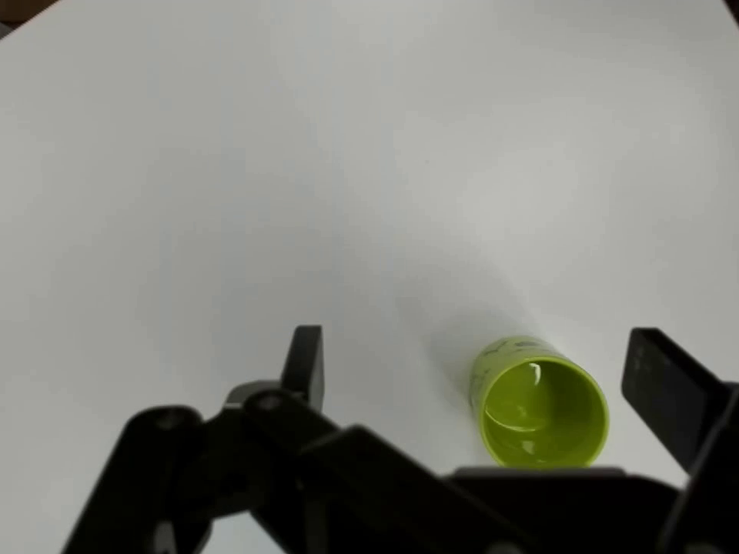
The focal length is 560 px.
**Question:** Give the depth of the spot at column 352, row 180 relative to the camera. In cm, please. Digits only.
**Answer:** 47.4

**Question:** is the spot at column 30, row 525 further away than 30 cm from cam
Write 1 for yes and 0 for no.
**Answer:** 1

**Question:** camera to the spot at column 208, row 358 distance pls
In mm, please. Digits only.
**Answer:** 494

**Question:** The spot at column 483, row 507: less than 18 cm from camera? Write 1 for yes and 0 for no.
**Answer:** 1

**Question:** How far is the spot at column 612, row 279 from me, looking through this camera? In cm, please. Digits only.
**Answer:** 45.5

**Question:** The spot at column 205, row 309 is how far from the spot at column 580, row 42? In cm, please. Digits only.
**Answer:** 38.1

